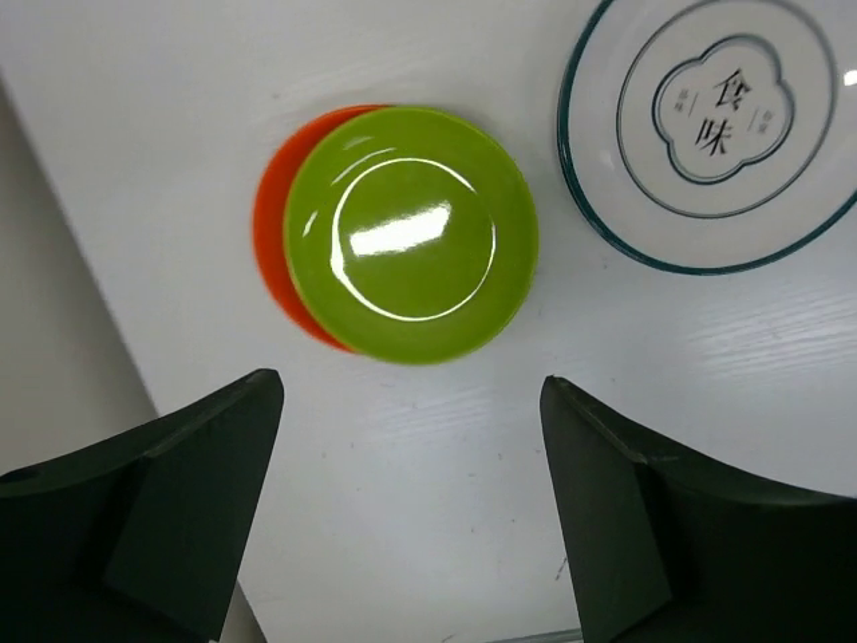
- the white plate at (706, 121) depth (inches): 11.6
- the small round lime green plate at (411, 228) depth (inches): 12.6
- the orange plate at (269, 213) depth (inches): 12.4
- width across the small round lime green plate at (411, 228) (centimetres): 14.8
